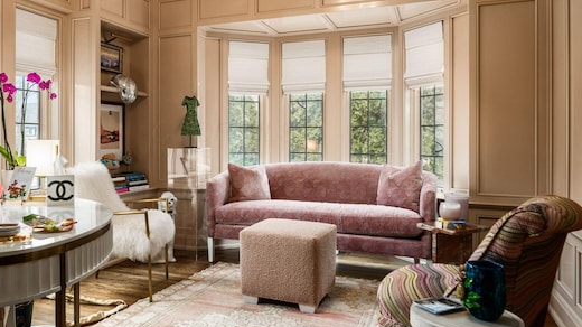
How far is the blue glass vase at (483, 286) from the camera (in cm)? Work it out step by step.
Edge pixels: (483, 259), (483, 320)
True size ≈ 21.8 cm
Size in the image = 320 − 259 = 61 px
Focal length ≈ 480 px
Depth = focal length × true size / size in the image = 480 × 21.8 / 61 = 171.5 cm
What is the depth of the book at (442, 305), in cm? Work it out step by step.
Edge pixels: (413, 304), (461, 302)
True size ≈ 18.2 cm
Size in the image = √((461 − 413)² + (304 − 302)²) = 48 px
Depth = focal length × true size / size in the image = 480 × 18.2 / 48 = 182.0 cm
